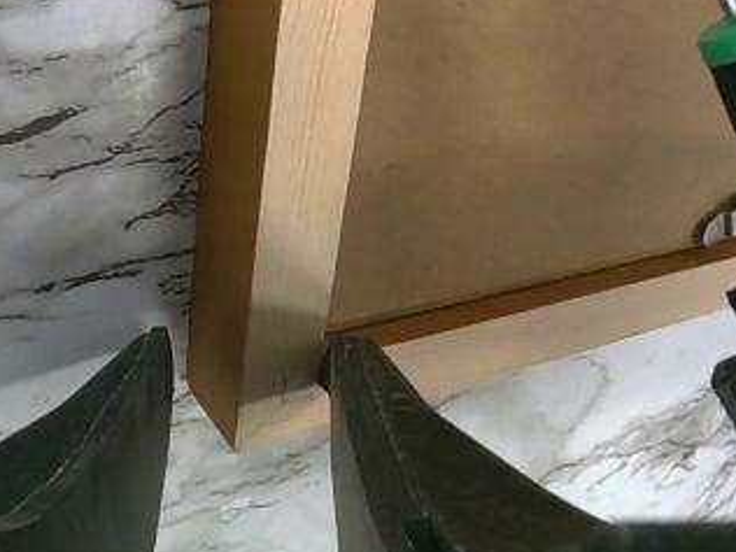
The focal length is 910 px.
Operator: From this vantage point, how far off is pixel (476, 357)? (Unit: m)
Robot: From where the picture was taken, pixel (476, 357) is about 0.181 meters away.
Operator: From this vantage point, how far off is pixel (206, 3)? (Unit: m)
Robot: From where the picture was taken, pixel (206, 3) is about 0.130 meters away.
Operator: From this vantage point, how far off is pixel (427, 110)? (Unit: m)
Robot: From where the picture was taken, pixel (427, 110) is about 0.150 meters away.
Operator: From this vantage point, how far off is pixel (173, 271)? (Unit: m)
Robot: From where the picture was taken, pixel (173, 271) is about 0.151 meters away.
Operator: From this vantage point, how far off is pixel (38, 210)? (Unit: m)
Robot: From where the picture was taken, pixel (38, 210) is about 0.132 meters away.
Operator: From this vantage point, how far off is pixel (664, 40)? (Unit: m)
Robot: From where the picture was taken, pixel (664, 40) is about 0.171 meters away.
